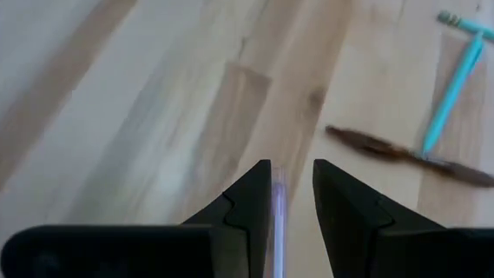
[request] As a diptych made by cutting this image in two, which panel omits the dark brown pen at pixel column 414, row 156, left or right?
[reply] Left
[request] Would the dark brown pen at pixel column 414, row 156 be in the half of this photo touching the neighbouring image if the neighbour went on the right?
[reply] Yes
